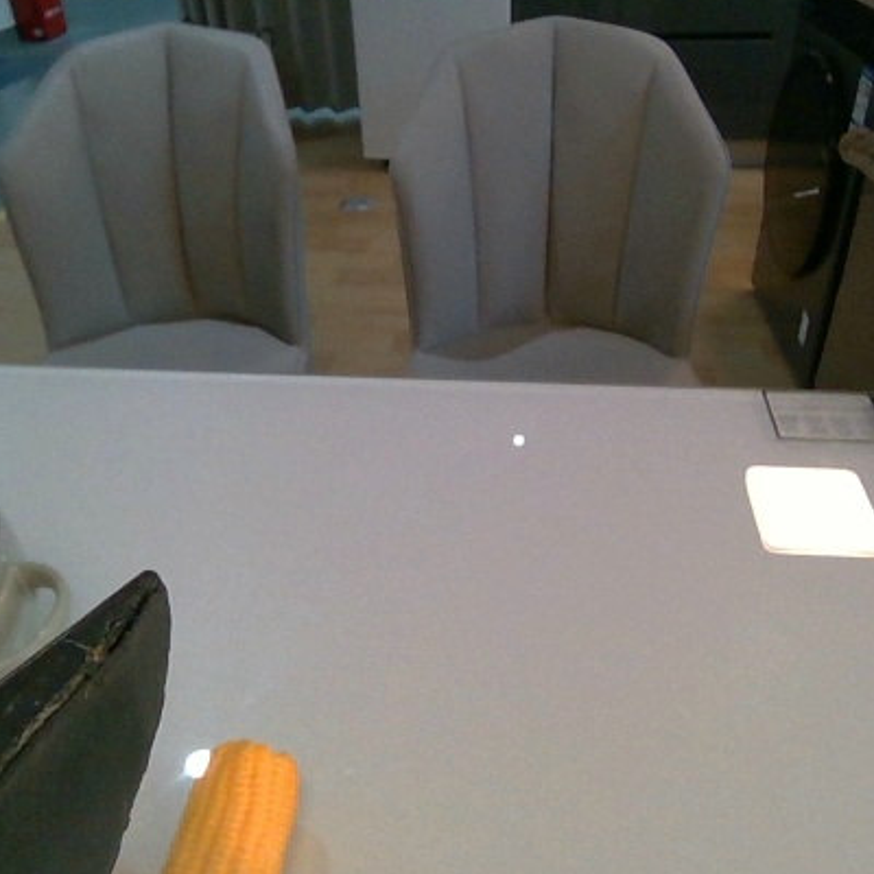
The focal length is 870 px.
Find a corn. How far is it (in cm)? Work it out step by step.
Pixel: (223, 842)
Endpoints: (179, 827), (285, 862)
Size in the image = sqrt((285 - 179)^2 + (862 - 827)^2) = 112 px
Actual size: about 4.9 cm
Distance = focal length * actual size / size in the image = 870 * 4.9 / 112 = 38.1 cm
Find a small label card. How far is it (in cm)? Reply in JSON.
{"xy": [853, 418], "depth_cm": 75.2}
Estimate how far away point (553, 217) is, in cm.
123.9
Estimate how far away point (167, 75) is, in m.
1.208
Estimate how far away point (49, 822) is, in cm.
7.6
